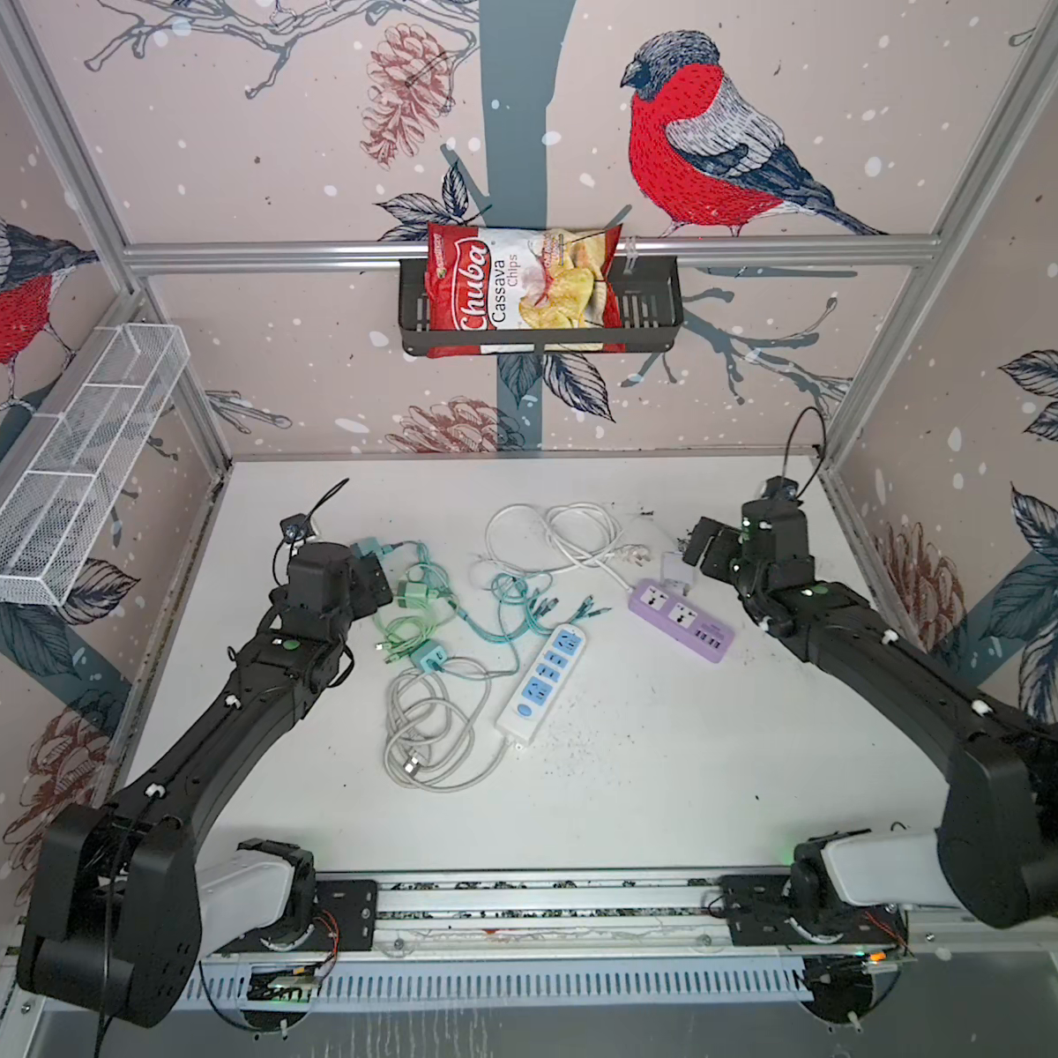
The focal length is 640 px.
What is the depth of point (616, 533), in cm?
110.7
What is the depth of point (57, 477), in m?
0.780
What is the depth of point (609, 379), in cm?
118.6
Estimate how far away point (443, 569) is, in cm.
105.2
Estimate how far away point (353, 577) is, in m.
0.700
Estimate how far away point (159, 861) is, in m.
0.404
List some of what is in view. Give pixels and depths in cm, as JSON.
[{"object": "white power strip cord", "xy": [570, 535], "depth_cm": 111.1}]
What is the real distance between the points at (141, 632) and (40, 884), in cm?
68.2
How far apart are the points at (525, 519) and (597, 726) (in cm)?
38.3
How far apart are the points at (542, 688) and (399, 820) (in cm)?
25.7
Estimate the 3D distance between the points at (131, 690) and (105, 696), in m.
0.058
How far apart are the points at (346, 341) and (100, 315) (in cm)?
36.5
